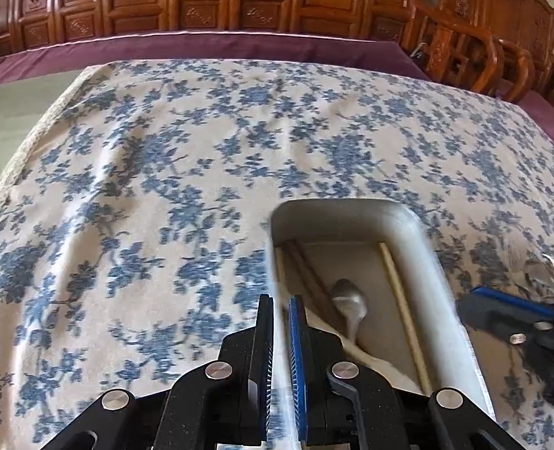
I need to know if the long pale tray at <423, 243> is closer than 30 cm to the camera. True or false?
true
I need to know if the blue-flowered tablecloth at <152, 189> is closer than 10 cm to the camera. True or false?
false
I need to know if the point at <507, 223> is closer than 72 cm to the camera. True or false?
true
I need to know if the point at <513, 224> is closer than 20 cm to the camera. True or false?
false
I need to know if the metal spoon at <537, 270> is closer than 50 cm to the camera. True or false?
true
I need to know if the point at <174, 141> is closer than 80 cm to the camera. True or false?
true
